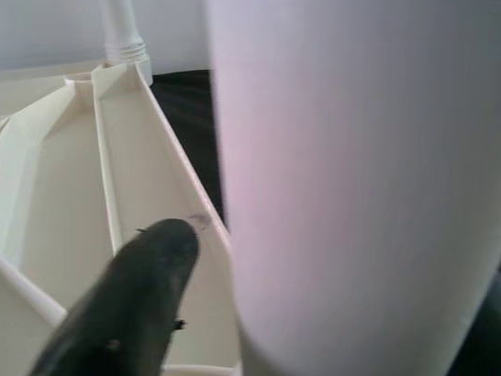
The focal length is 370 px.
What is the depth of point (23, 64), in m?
0.416
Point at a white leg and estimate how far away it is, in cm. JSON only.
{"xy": [125, 45], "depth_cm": 42.3}
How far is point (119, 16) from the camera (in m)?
0.406
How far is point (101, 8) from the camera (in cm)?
40.2
